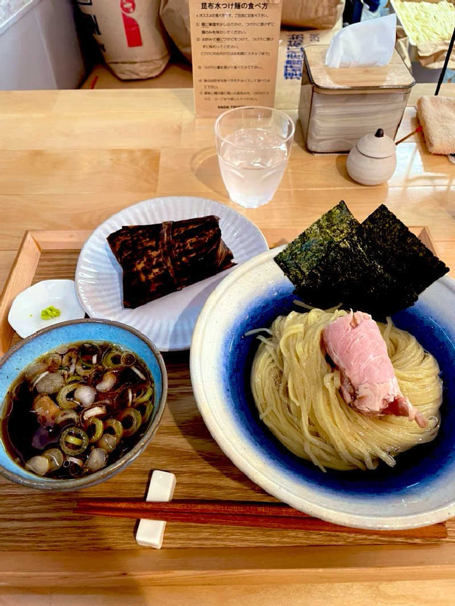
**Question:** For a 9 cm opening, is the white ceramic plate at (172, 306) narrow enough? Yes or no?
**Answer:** No.

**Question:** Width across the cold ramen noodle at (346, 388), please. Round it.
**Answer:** 12 cm.

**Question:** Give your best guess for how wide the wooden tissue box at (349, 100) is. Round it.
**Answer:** 12 cm.

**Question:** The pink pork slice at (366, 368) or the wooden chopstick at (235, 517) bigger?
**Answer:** The wooden chopstick.

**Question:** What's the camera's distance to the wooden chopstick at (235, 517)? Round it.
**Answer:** 35 cm.

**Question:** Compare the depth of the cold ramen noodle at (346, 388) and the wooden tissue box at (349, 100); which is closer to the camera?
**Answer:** The cold ramen noodle.

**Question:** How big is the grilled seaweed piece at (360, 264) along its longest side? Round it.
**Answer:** 12 cm.

